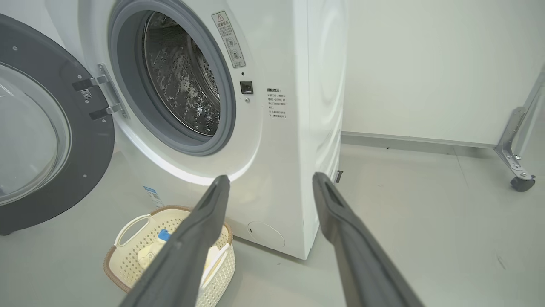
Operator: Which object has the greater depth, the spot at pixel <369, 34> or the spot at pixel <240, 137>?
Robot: spot at pixel <369, 34>
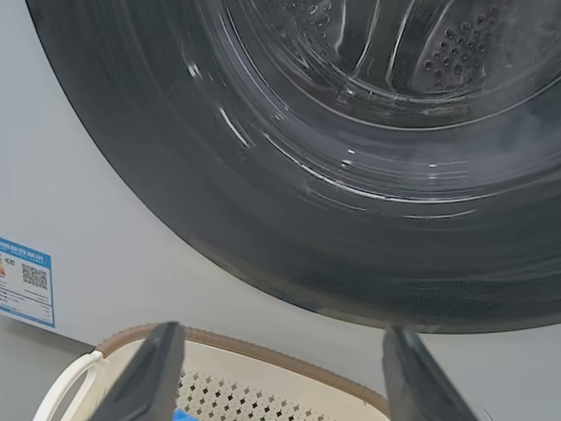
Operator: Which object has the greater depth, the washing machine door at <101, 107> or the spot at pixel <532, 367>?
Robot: spot at pixel <532, 367>
